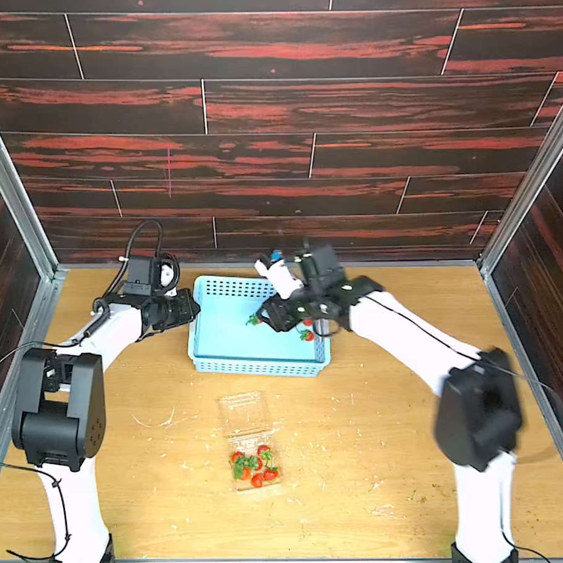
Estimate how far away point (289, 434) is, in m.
0.930
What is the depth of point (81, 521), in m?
0.601
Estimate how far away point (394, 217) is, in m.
1.135
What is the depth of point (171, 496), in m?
0.858
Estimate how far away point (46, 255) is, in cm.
120.5
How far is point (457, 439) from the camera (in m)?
0.536
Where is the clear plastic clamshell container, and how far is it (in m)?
(257, 462), 0.876 m
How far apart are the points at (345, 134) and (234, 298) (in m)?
0.433
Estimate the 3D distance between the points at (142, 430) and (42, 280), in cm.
57.4
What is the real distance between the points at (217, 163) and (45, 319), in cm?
57.7
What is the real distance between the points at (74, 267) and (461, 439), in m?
1.059
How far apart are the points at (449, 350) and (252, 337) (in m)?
0.547
